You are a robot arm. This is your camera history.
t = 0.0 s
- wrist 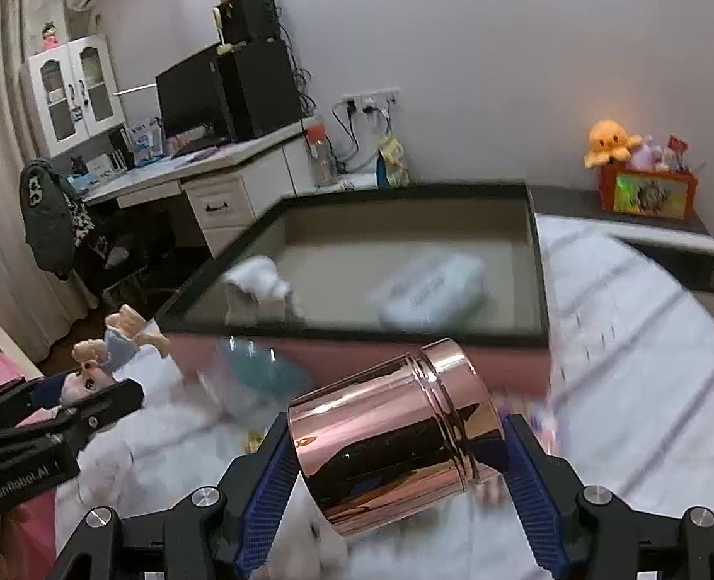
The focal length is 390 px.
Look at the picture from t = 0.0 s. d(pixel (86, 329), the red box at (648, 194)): 290.6 centimeters
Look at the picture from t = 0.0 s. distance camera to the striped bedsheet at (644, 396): 18.3 centimeters
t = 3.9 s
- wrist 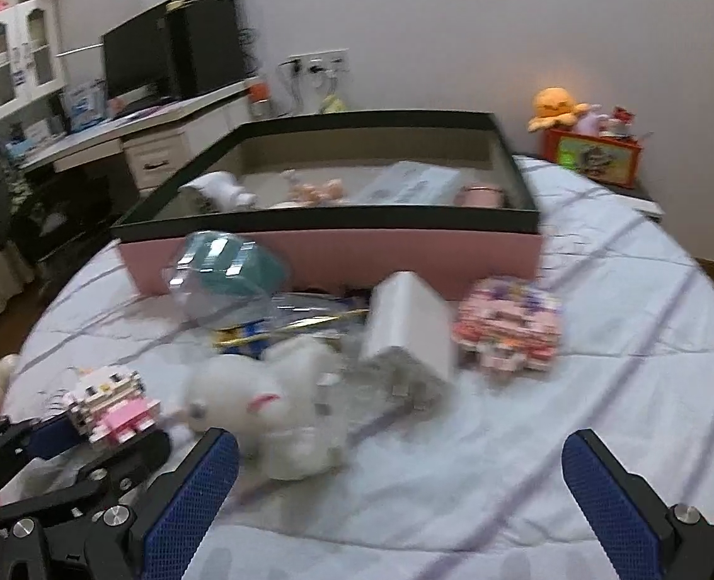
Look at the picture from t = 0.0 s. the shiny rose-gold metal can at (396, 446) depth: 9.1 centimeters
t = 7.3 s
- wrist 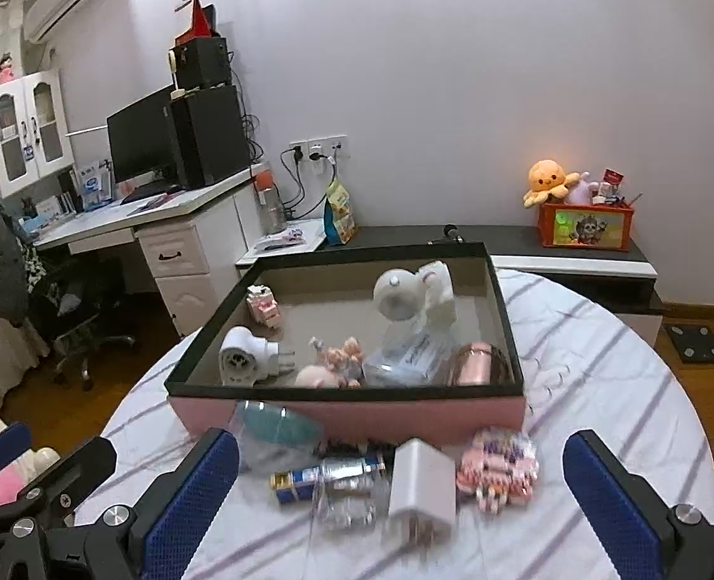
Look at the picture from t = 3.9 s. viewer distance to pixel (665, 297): 19.7 centimeters
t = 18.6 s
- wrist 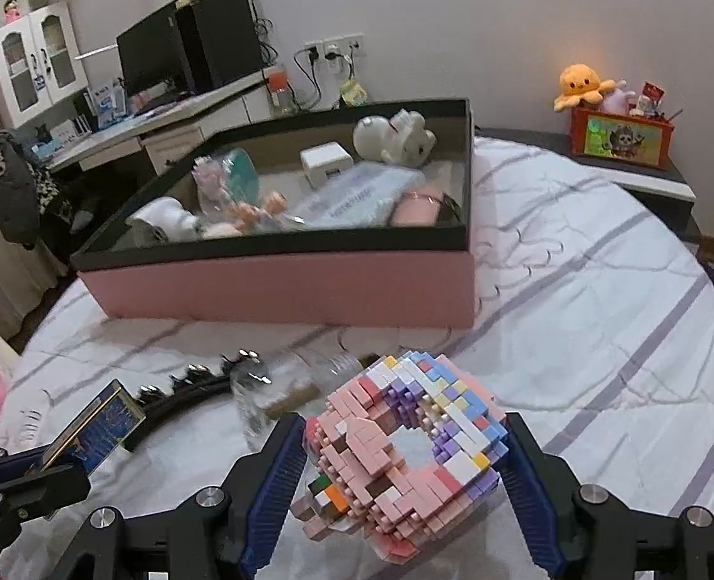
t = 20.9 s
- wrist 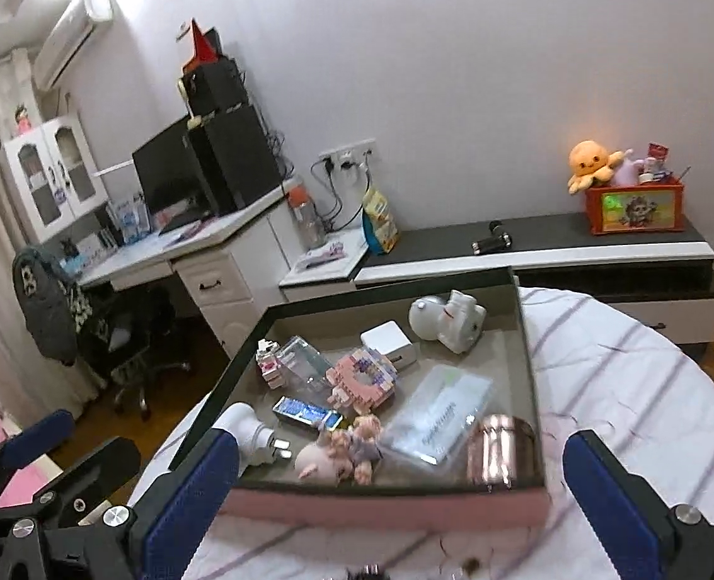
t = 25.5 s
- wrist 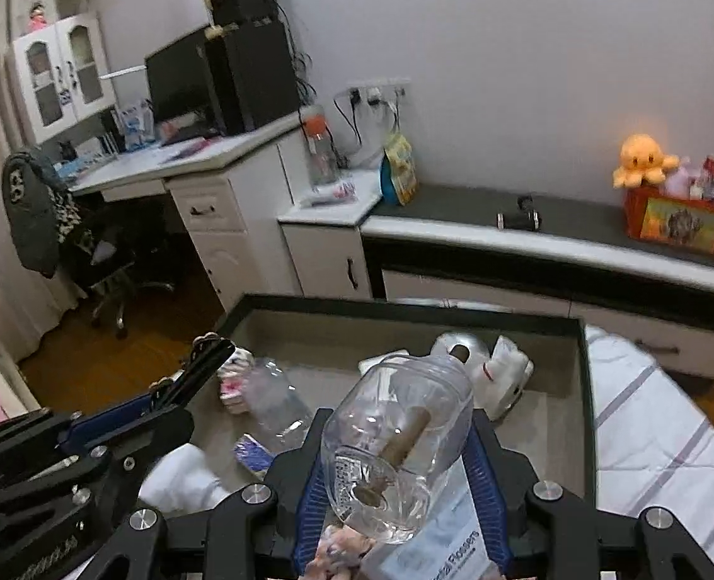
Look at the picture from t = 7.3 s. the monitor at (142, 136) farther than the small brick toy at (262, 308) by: 110.2 centimeters
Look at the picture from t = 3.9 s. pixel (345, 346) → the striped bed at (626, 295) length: 17.7 centimeters
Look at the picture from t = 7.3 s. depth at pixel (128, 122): 149.6 centimeters
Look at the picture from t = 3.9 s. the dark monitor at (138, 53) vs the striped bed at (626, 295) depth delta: 108.7 centimeters
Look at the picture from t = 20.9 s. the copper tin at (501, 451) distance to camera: 20.2 centimeters
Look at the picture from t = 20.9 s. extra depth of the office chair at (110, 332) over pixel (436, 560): 146.9 centimeters
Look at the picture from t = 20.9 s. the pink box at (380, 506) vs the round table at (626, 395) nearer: The pink box
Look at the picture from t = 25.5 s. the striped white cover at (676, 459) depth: 17.7 centimeters
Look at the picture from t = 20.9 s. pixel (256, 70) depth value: 138.5 centimeters
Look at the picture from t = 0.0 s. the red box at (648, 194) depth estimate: 93.3 centimeters
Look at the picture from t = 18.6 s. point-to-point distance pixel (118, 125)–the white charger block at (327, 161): 188.3 centimeters
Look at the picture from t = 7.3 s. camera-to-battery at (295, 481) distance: 23.5 centimeters
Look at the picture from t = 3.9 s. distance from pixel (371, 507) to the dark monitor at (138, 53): 191.2 centimeters
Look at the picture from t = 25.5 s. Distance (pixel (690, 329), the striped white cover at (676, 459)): 91.1 centimeters
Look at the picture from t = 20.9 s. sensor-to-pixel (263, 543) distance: 23.9 centimeters
